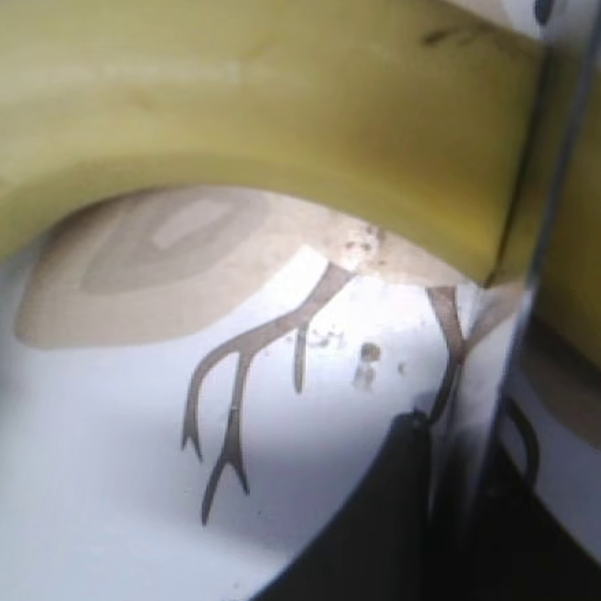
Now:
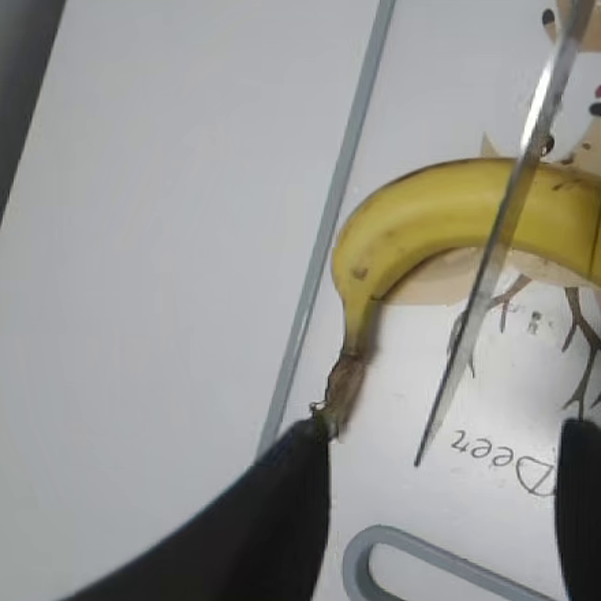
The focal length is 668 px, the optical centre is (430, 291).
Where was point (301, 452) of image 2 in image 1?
on the gripper
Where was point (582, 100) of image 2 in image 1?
out of view
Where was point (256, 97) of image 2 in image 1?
out of view
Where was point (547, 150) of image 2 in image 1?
out of view
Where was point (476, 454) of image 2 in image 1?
out of view
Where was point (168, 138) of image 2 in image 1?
out of view
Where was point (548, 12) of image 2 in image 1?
out of view
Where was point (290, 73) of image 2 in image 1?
out of view
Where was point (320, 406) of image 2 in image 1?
out of view
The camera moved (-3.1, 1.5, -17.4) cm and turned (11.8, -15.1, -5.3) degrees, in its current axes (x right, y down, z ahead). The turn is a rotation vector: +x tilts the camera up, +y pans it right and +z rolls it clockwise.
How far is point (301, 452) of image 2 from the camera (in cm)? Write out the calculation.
Match in image 1: it moves with the camera, so can't triangulate
Estimated depth ≈ 10.2 cm
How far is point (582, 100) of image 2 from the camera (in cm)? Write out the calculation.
Match in image 1: out of view, so can't triangulate
Estimated depth ≈ 27.4 cm
